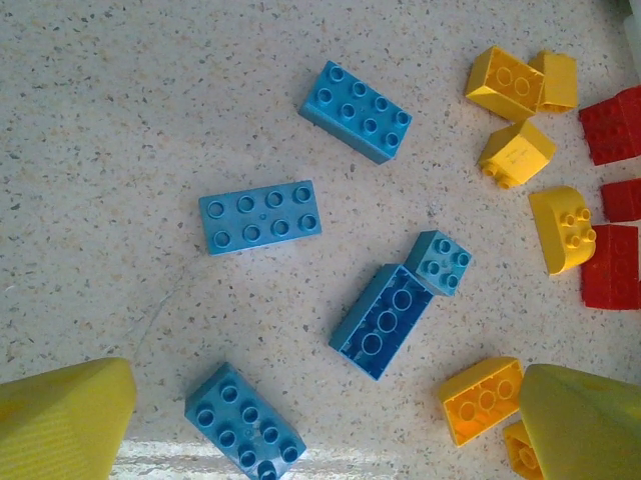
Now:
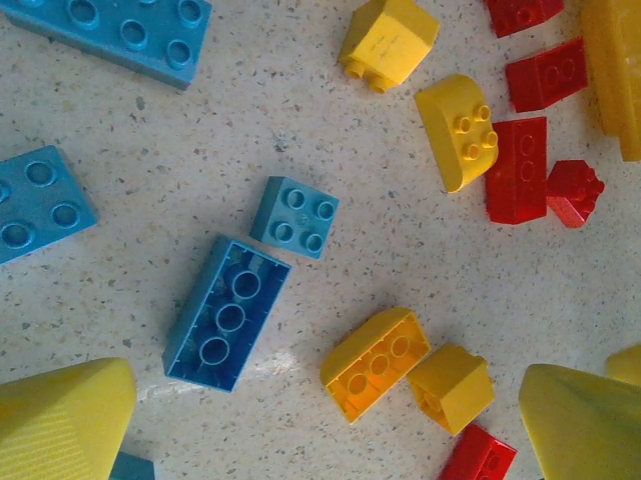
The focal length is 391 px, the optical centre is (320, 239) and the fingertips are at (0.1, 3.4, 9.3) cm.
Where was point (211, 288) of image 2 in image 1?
[380, 294]
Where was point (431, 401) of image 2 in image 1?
[527, 458]
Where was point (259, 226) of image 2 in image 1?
[412, 263]
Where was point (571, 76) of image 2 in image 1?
out of view
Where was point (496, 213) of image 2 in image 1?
[591, 299]
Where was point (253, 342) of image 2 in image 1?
[399, 346]
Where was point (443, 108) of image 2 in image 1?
[552, 205]
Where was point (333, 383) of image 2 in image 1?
[448, 402]
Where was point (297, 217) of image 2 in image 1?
[443, 260]
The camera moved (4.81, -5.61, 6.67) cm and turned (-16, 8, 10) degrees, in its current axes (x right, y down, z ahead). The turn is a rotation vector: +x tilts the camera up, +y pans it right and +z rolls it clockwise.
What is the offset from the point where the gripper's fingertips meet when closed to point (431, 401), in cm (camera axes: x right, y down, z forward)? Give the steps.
Match in image 1: (527, 458)
Lens distortion: small
Corrected for the turn = (527, 458) rotated by (16, -8, -10) degrees = (467, 295)
Disparity in y = 295 - 401 = -106 px
Pixels from centre = 295 - 239 = 56 px
Depth = (focal length × move down - pixels from centre × move ahead) / disparity = (391 × (-5.61) - 56 × 6.67) / (-106) = (-2193.51 - 373.52) / (-106) = -2567.03 / (-106) = 24.2 cm
Right of the camera = (x - centre x) × depth / focal length = (431 - 320) × 24.2 / 391 = 6.9 cm
Down from the camera = (y - centre y) × depth / focal length = (401 - 239) × 24.2 / 391 = 10.0 cm
Offset = (right, down, depth) - fingertips = (6.9, 10.0, 24.2) - (0.1, 3.4, 9.3) = (6.8, 6.6, 14.9) cm
Between the fingers? no
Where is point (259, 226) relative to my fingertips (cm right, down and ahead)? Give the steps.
Match in image 1: (412, 263)
Lens distortion: small
Corrected for the turn = (412, 263) rotated by (16, -8, -10) degrees = (351, 142)
Disparity in x = 351 - 259 = 92 px
Pixels from centre = 351 - 320 = 31 px
Depth = (focal length × move right - pixels from centre × move ahead) / disparity = (391 × 4.81 - 31 × 6.67) / 92 = (1880.71 - 206.77) / 92 = 1673.94 / 92 = 18.2 cm
Right of the camera = (x - centre x) × depth / focal length = (259 - 320) × 18.2 / 391 = -2.8 cm
Down from the camera = (y - centre y) × depth / focal length = (226 - 239) × 18.2 / 391 = -0.6 cm
Offset = (right, down, depth) - fingertips = (-2.8, -0.6, 18.2) - (0.1, 3.4, 9.3) = (-2.9, -4.0, 8.9) cm
Between the fingers? no
